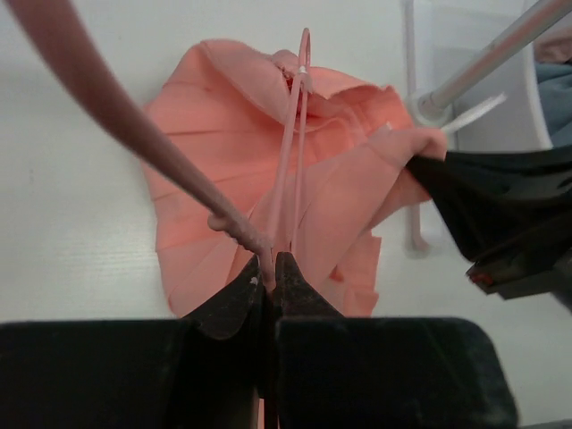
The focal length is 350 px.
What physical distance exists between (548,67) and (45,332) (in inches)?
22.04

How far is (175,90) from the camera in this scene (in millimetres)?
347

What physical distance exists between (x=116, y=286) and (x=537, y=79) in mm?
530

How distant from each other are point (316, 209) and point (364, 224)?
0.115 feet

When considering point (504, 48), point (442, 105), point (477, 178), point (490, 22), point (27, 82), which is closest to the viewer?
point (477, 178)

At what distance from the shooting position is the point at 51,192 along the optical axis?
13.57 inches

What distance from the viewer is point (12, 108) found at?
13.77 inches

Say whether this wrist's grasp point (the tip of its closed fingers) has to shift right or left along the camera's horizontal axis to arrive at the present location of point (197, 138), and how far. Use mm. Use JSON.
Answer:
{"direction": "left", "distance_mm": 85}

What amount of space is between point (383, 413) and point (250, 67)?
12.94 inches

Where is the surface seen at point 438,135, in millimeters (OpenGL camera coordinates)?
(92, 52, -215)

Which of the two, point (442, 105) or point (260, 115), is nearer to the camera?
point (260, 115)

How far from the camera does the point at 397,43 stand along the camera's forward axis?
0.481 meters

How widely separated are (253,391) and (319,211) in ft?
0.558

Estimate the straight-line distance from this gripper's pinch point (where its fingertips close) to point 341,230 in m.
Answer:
0.105

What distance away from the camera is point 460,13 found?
519mm

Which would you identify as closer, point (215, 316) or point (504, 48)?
point (215, 316)

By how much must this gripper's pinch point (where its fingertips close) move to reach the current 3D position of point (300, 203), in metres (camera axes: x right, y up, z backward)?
(0.014, 0.028, -0.099)

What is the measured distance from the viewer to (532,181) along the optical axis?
0.540ft

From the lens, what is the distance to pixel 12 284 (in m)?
0.323

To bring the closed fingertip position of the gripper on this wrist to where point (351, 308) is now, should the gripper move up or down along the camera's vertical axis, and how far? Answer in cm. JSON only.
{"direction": "down", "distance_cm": 7.9}

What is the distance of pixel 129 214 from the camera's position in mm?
359

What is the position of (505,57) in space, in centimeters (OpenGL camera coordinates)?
(20.5, 15.3, -32.7)

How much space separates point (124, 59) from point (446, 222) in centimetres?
37.3

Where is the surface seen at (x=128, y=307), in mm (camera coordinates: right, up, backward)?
(-158, -86, -343)

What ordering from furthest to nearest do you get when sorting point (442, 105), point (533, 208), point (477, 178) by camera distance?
point (442, 105) → point (477, 178) → point (533, 208)

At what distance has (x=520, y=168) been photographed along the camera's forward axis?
177mm

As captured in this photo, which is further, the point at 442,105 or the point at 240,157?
the point at 442,105
